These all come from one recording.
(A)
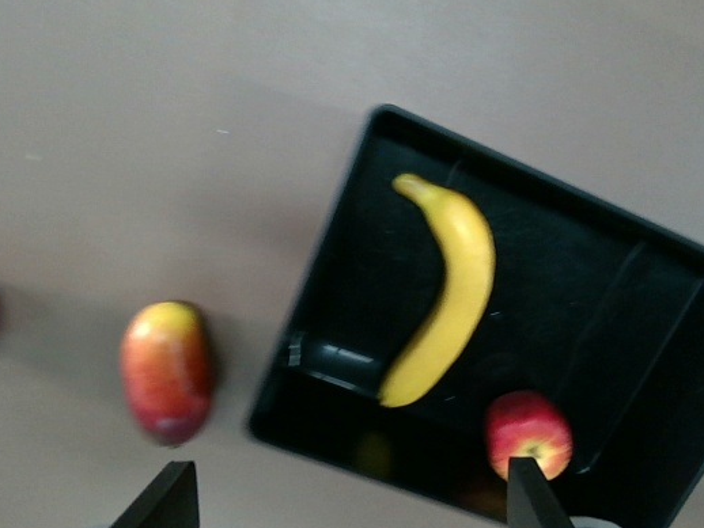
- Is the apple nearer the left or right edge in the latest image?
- right
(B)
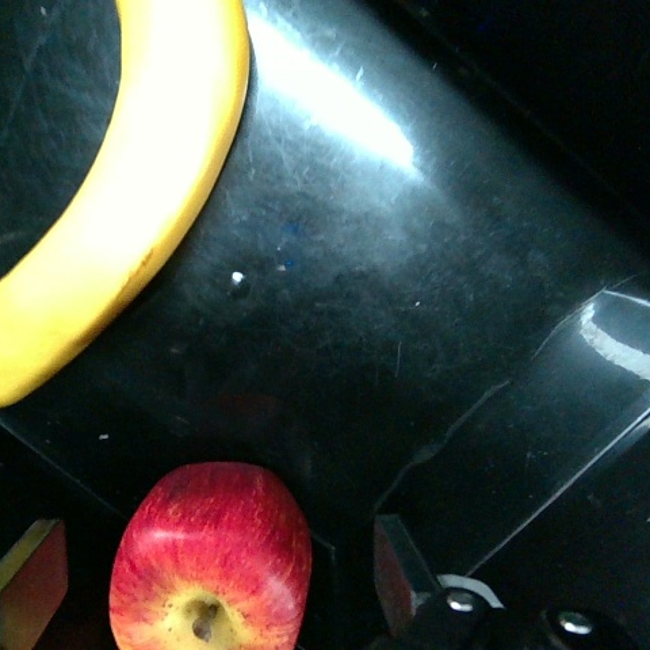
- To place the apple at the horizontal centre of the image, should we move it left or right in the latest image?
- right
